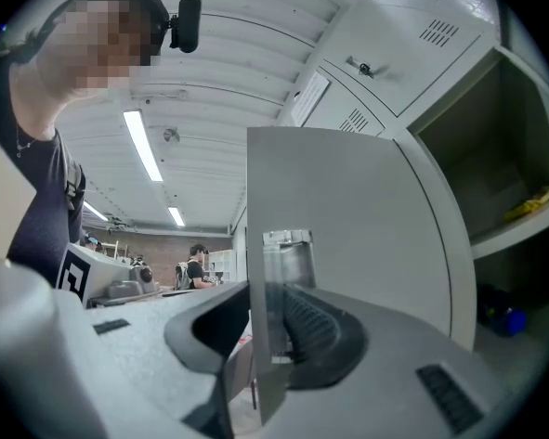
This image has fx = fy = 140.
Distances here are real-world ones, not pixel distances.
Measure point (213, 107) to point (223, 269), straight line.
13 ft.
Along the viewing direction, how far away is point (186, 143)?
5 ft.
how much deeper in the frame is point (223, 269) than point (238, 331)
13 ft.
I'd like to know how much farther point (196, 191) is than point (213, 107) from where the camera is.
5 ft.
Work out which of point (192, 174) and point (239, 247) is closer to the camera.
Point (192, 174).
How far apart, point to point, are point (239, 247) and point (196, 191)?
7 ft.
